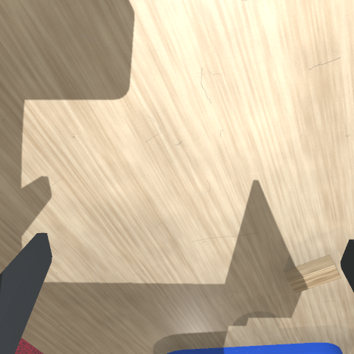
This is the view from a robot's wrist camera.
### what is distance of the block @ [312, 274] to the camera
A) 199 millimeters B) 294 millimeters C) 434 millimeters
B) 294 millimeters

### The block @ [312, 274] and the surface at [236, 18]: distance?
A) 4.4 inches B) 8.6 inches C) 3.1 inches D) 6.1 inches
B) 8.6 inches

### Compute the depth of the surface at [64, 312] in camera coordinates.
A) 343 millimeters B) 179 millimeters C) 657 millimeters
A) 343 millimeters

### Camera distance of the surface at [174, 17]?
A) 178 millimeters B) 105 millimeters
A) 178 millimeters

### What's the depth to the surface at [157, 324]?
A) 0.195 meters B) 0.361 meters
B) 0.361 meters

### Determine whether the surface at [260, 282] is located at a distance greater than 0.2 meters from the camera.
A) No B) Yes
B) Yes

